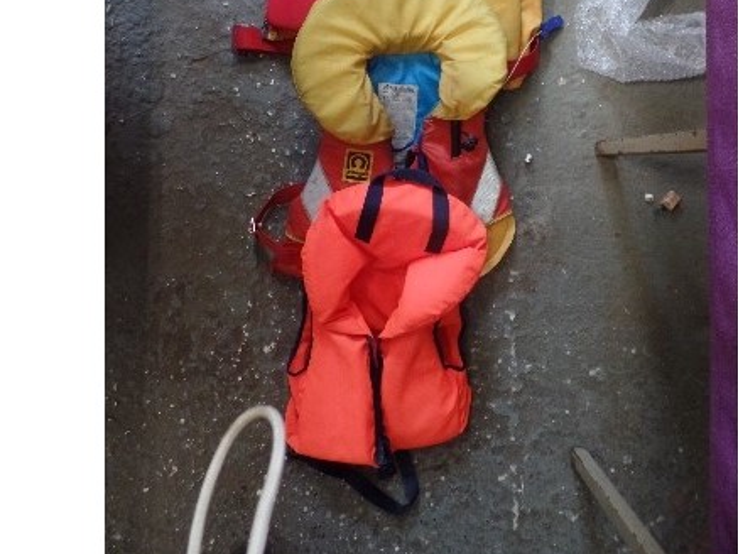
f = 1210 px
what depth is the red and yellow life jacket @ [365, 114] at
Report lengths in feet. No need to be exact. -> Roughly 6 ft.
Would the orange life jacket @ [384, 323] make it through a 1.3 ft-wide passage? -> Yes.
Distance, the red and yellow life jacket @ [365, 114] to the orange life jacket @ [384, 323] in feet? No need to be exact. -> Roughly 1 ft.
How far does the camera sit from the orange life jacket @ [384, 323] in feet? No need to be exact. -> Roughly 6 ft.
